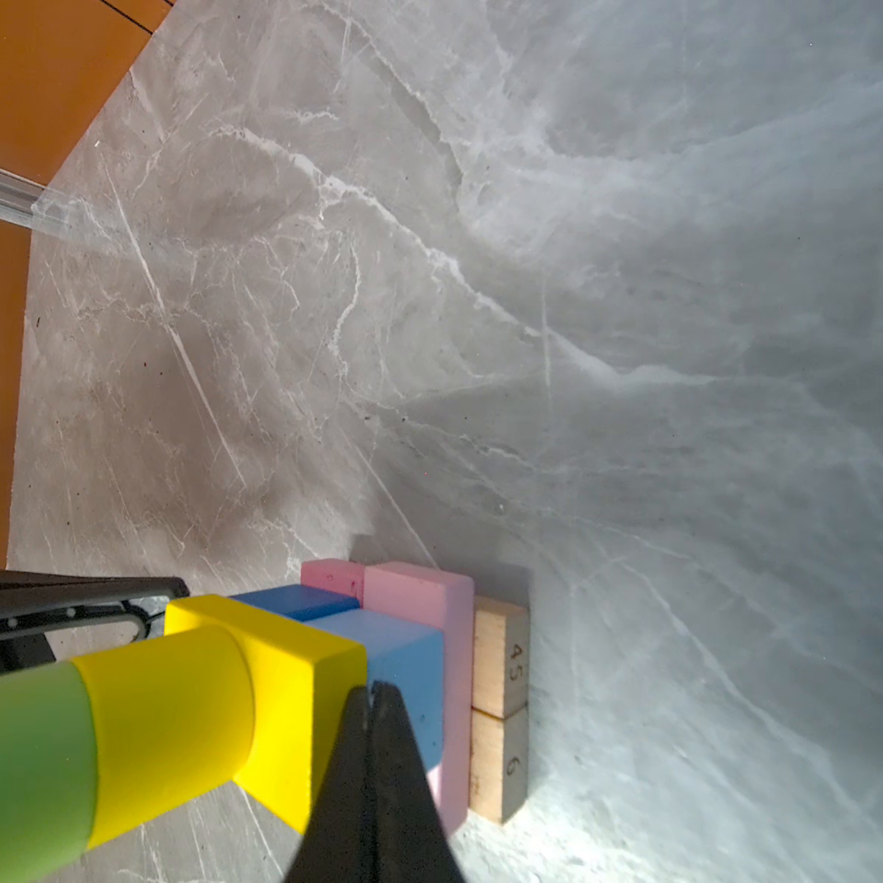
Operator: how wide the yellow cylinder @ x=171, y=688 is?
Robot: Around 3 cm.
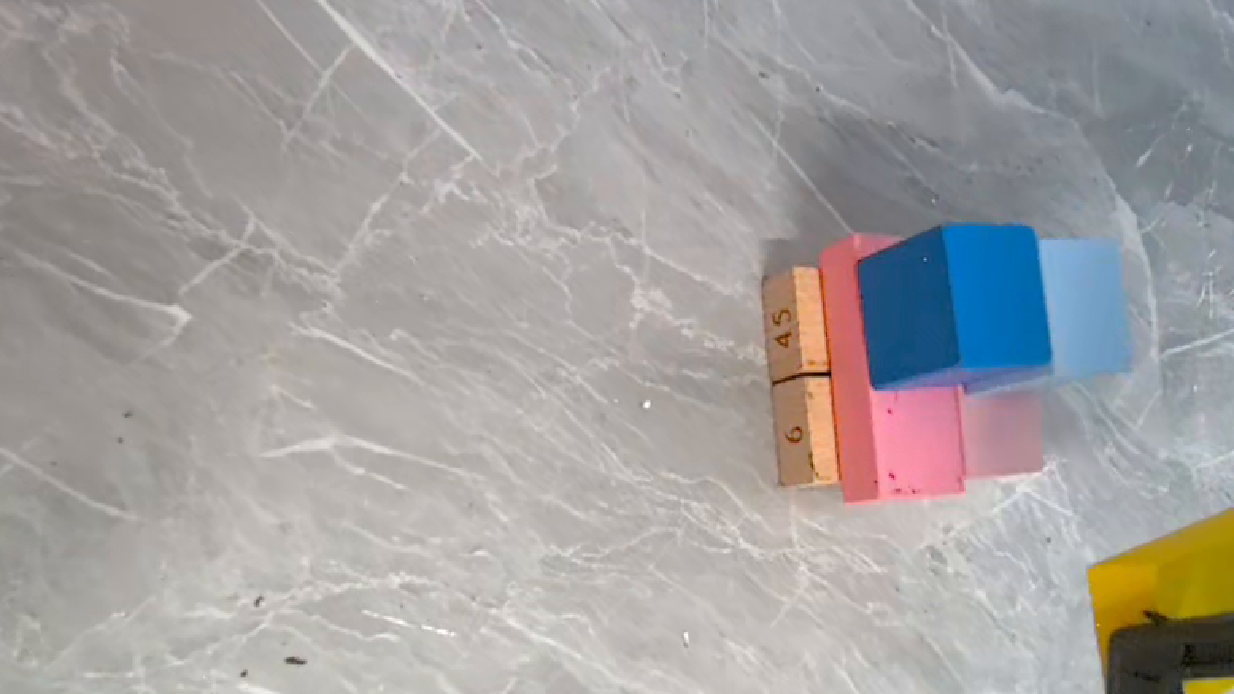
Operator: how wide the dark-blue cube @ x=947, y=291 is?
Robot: Around 4 cm.
